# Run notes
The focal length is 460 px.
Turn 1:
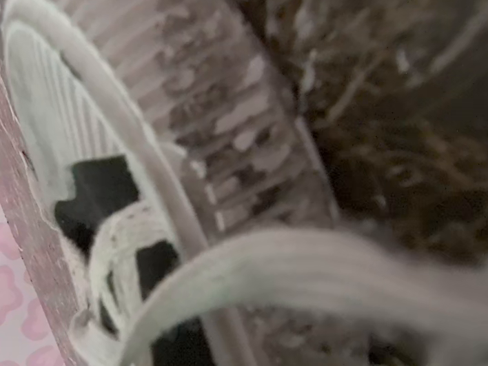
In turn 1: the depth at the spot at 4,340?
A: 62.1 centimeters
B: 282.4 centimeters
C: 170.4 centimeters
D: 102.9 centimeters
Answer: A
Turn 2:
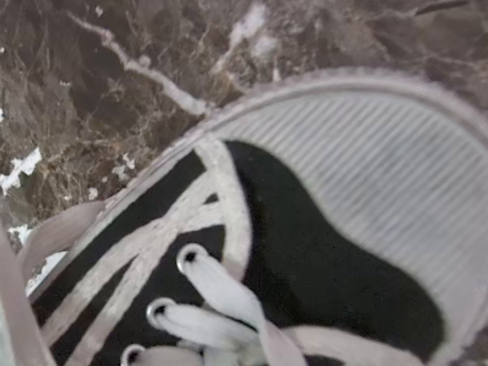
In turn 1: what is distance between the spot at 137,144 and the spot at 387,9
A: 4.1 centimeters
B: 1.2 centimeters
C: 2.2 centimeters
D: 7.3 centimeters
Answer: A
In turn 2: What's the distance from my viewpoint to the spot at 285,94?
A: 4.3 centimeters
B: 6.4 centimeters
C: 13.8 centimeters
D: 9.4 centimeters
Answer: C
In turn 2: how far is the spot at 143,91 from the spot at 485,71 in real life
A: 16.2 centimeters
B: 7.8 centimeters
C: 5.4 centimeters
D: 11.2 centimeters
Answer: D
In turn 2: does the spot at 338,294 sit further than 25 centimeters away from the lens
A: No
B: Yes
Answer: A
